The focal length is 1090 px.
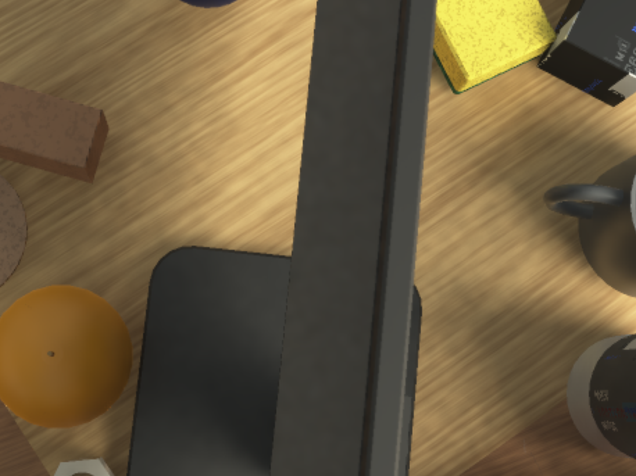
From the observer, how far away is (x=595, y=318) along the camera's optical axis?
2.304 ft

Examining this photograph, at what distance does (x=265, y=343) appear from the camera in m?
0.668

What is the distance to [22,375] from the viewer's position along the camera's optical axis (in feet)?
1.933

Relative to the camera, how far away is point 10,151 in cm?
64.4

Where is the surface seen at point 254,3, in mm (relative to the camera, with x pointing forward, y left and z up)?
(708, 41, 152)

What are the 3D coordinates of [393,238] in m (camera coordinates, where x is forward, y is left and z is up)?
(0.277, -0.019, 0.000)

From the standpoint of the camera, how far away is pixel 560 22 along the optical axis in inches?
28.27

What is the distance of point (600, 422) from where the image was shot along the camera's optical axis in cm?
64.4

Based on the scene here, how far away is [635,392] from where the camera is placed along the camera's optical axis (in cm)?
58.6

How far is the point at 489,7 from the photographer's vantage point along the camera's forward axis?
685 mm

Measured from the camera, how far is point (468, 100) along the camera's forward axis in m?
0.714
